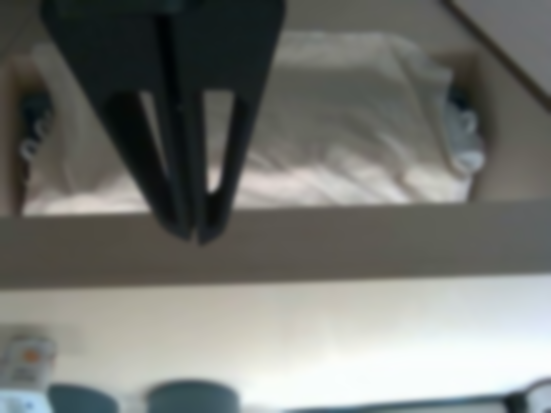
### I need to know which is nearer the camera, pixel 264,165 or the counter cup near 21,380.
counter cup near 21,380

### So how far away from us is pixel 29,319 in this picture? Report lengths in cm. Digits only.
41.5

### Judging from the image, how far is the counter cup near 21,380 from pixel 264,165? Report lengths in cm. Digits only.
46.2

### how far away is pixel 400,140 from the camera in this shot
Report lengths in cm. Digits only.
76.7

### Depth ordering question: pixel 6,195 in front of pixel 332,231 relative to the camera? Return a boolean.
False

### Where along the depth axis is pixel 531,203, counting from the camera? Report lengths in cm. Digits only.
50.4

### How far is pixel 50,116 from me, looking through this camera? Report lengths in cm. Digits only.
76.3

